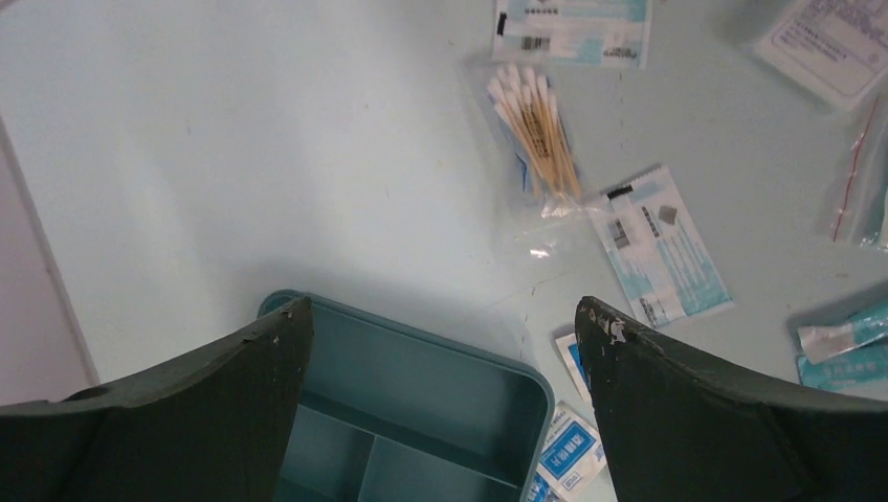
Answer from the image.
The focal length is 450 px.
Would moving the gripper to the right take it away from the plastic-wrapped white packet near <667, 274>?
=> no
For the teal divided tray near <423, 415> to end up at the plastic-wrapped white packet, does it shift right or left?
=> right
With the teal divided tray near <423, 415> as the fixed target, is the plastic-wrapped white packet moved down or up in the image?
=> down
